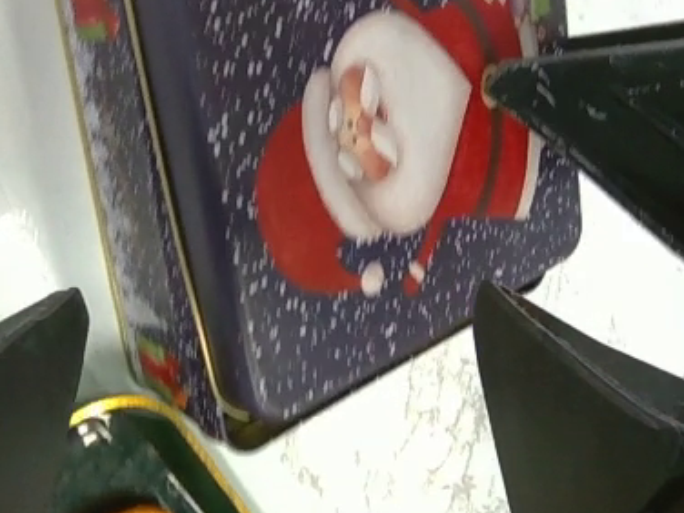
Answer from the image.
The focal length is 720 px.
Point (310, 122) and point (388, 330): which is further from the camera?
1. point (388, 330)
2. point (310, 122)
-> 1
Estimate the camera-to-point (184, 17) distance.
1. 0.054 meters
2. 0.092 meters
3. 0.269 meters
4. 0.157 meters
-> 4
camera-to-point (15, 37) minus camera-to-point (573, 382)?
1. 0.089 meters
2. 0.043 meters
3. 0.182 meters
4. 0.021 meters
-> 1
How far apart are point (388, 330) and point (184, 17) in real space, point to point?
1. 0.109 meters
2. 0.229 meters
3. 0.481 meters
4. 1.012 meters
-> 1
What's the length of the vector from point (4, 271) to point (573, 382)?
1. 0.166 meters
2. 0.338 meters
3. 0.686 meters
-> 1
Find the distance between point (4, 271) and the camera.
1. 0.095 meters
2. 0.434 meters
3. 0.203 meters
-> 3
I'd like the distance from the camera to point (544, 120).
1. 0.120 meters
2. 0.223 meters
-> 2
